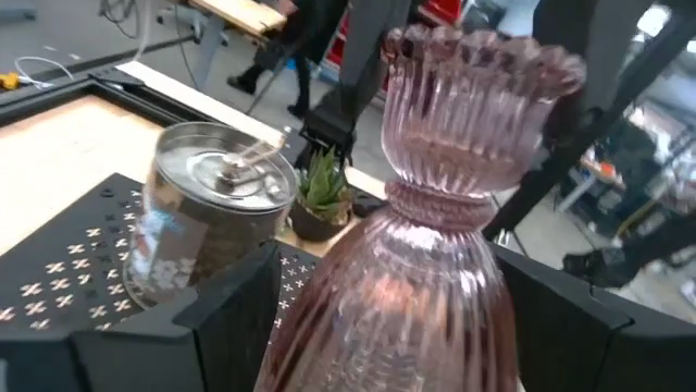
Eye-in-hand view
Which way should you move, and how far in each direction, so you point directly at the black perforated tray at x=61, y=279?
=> Translate 16.6 cm to the left and 4.9 cm down.
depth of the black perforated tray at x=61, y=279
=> That's 18.7 cm.
